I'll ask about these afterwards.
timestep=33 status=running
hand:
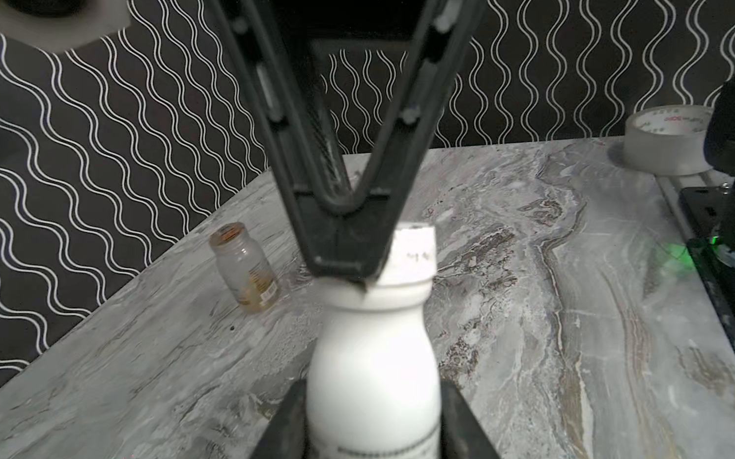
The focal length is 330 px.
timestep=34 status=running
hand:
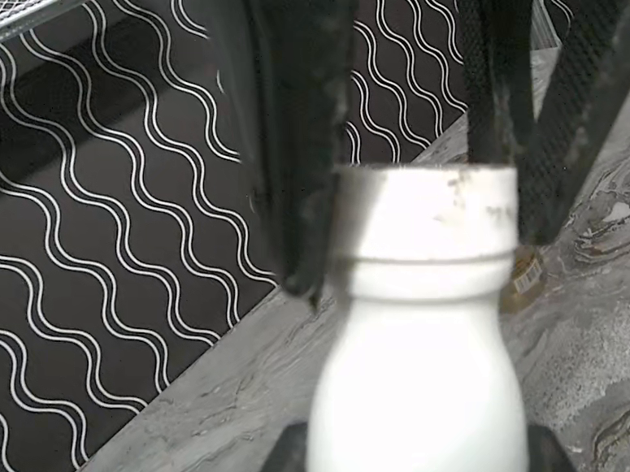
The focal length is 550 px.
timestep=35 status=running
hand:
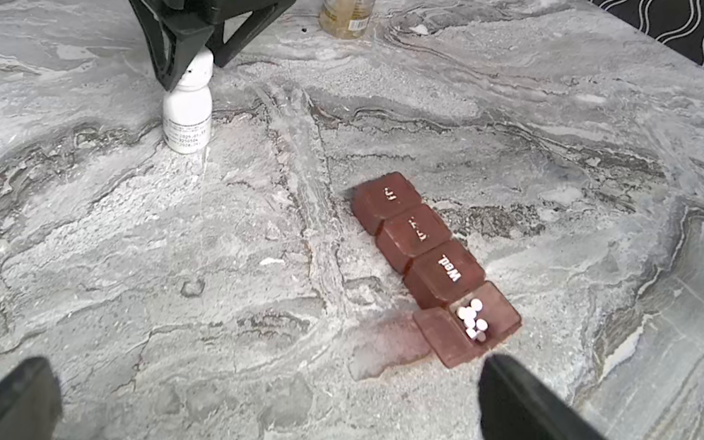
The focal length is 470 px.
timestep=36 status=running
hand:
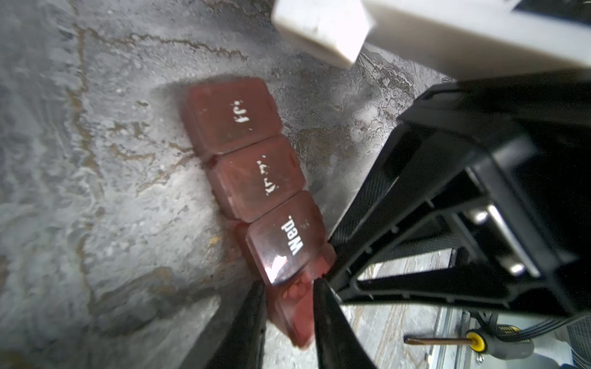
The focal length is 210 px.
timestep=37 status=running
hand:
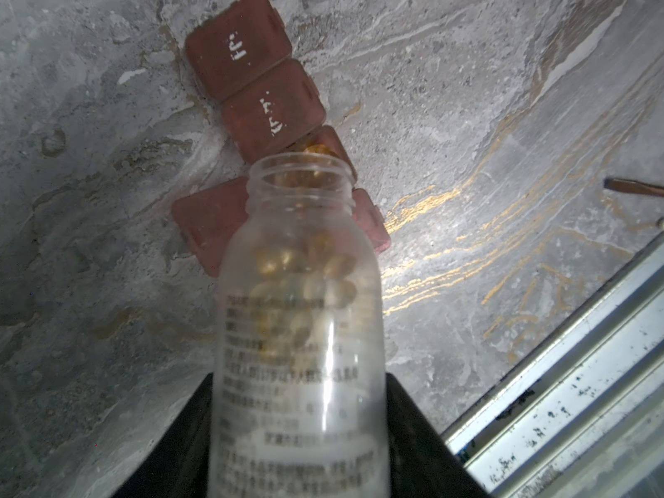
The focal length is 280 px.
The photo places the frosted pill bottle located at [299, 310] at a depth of 3 inches.
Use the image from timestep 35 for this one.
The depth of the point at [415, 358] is 12 inches.
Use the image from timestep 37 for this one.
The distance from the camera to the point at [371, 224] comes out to 5 inches.
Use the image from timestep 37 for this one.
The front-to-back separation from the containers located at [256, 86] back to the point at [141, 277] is 1 inch.
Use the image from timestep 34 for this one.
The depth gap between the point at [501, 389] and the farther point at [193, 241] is 21 inches.
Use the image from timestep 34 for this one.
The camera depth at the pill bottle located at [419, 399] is 3 inches.
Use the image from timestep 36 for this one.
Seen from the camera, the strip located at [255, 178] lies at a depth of 3 inches.
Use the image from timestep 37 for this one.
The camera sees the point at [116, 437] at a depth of 6 inches.
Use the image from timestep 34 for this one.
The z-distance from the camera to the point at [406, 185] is 3 inches.
